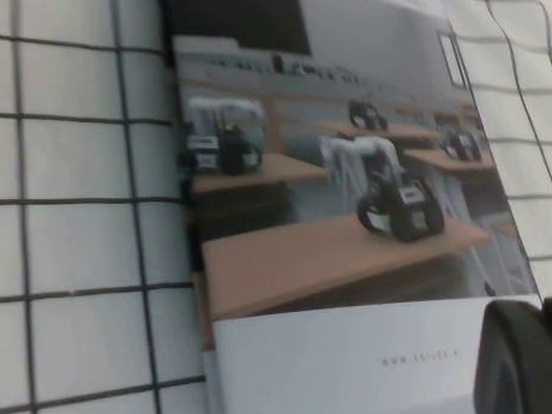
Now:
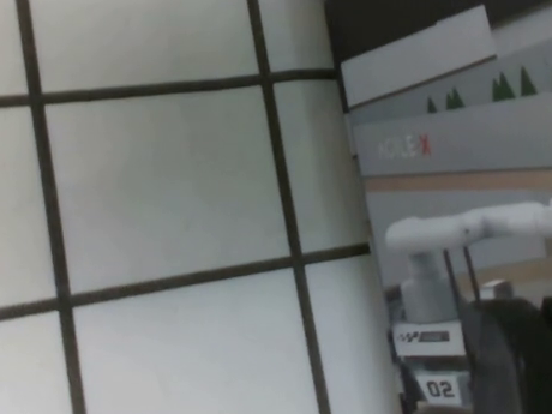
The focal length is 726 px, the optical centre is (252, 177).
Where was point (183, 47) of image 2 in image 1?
[71, 53]
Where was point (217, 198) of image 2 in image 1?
[84, 125]
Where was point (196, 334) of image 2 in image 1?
[68, 184]
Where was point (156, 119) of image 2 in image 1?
[55, 83]
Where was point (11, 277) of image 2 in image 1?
out of view
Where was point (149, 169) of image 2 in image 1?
[49, 105]
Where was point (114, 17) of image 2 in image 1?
[37, 34]
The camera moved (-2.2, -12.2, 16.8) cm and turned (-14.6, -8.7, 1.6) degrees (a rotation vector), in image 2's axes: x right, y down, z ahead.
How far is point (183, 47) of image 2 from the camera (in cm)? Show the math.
In image 1: (71, 53)
Lens distortion: small
Corrected for the turn = (71, 53) rotated by (14.6, 8.7, -1.6) degrees = (169, -140)
Shift in y = -140 - 47 = -187 px
Pixels from centre = -140 - 177 = -317 px
Depth = (focal length · move down - pixels from centre · move ahead) / shift = (726 · (-12.2) - (-317) · 16.8) / (-187) = (-8857.2 - (-5325.6)) / (-187) = -3531.6 / (-187) = 18.9 cm
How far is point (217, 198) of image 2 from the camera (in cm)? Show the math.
In image 1: (84, 125)
Lens distortion: small
Corrected for the turn = (84, 125) rotated by (14.6, 8.7, -1.6) degrees = (188, -62)
Shift in y = -62 - 198 = -260 px
Pixels from centre = -62 - 177 = -239 px
Depth = (focal length · move down - pixels from centre · move ahead) / shift = (726 · (-12.2) - (-239) · 16.8) / (-260) = (-8857.2 - (-4015.2)) / (-260) = -4842 / (-260) = 18.6 cm
